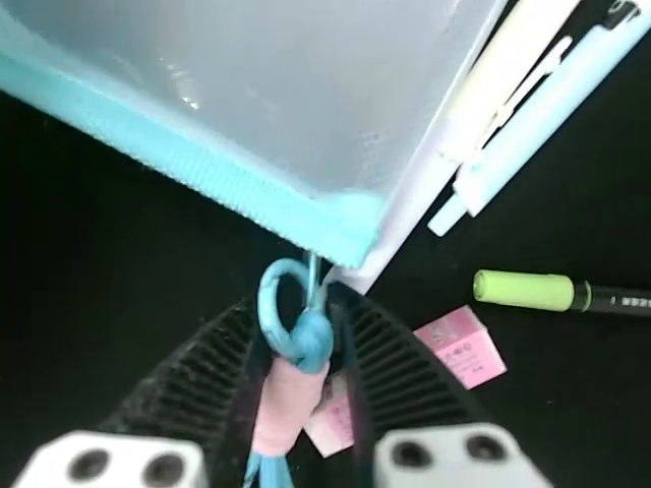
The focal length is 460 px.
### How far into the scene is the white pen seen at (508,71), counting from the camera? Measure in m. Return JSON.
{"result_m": 0.120}

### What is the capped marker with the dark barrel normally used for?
It is normally used for writing or drawing.

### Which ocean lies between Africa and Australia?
The Indian Ocean lies between Africa and Australia.

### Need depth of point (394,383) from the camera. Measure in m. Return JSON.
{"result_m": 0.094}

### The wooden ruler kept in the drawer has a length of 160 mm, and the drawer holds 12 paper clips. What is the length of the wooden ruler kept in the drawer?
160 mm.

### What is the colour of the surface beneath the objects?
Black.

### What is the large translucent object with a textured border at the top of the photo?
It is a translucent pouch.

